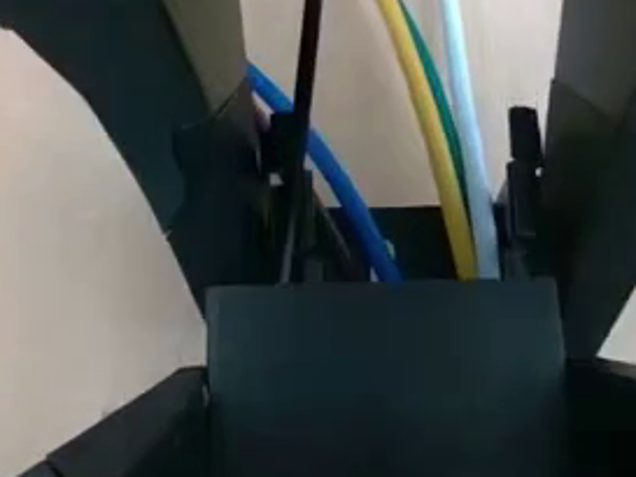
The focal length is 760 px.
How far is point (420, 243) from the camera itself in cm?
15.8

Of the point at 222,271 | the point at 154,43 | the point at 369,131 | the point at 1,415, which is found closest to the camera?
the point at 154,43

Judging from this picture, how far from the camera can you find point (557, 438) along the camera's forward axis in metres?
0.100

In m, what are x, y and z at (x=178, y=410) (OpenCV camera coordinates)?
(-0.016, 0.020, 0.089)

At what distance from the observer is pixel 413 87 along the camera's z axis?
0.170 metres

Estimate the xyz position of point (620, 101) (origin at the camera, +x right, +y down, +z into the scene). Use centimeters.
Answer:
(3.9, -1.8, 9.8)

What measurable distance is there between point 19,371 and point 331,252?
7.8 centimetres

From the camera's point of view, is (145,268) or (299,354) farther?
(145,268)

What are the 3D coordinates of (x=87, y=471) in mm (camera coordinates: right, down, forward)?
(-22, 22, 71)

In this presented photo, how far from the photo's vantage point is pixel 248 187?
0.386 ft

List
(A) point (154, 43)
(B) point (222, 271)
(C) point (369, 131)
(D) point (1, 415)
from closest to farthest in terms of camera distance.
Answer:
(A) point (154, 43) → (B) point (222, 271) → (D) point (1, 415) → (C) point (369, 131)

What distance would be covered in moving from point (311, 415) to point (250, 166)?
42 millimetres

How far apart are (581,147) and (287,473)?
0.204 ft

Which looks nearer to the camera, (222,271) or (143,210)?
(222,271)

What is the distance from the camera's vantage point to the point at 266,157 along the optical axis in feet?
0.450

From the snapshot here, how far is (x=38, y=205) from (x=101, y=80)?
98 mm

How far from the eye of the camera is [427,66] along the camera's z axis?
0.590 ft

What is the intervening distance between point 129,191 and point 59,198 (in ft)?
0.056

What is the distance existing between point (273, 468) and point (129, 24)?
58 millimetres

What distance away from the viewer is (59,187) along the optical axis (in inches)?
7.28

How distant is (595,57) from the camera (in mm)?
110

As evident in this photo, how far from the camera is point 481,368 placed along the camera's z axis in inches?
4.05

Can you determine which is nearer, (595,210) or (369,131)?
(595,210)
